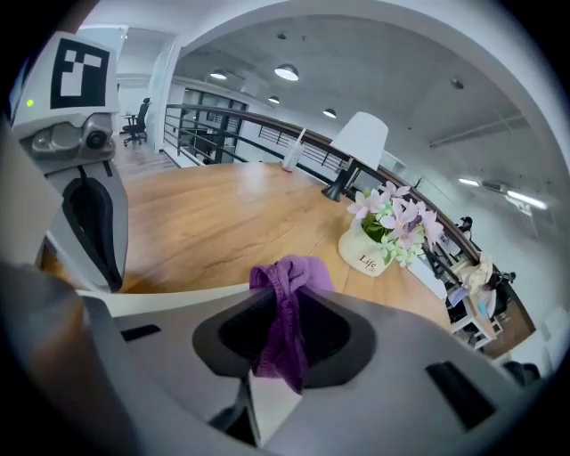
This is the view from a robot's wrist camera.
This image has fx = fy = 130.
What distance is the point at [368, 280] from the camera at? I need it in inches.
10.2 in

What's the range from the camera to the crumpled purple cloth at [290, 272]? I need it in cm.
10.7 cm

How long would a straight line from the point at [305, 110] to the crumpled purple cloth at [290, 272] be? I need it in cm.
615.8 cm

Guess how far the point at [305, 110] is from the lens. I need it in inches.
169.9 in

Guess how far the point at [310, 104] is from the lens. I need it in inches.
158.8 in

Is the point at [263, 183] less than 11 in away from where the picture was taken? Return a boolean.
False

